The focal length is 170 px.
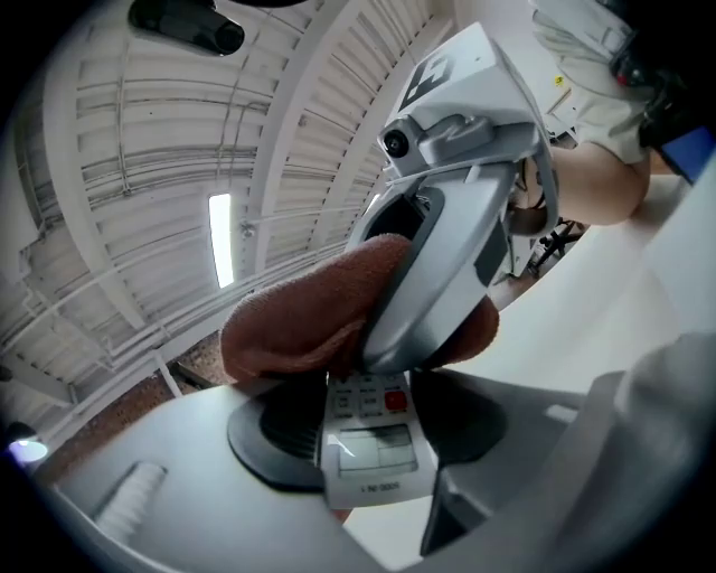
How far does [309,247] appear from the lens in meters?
3.800

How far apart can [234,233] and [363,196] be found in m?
3.168

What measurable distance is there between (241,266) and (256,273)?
38.6 centimetres

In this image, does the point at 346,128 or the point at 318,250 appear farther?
the point at 318,250

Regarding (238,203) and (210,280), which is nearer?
(238,203)

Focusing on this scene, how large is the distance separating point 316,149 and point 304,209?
3.510ft

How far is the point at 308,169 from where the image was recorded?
220.8cm

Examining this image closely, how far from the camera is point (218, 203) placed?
1051 millimetres

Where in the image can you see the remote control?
(373,462)

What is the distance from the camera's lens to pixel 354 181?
10.891 feet

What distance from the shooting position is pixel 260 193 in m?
1.663

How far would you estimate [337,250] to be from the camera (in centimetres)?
425.8

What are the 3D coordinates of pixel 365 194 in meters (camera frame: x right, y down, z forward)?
(0.087, -2.294, 4.091)

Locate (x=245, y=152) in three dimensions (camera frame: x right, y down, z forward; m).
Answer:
(-1.250, -1.399, 1.339)

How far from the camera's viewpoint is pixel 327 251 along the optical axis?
12.611 feet

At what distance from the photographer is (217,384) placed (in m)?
1.608

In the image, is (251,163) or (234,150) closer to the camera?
(234,150)

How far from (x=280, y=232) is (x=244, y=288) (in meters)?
1.122
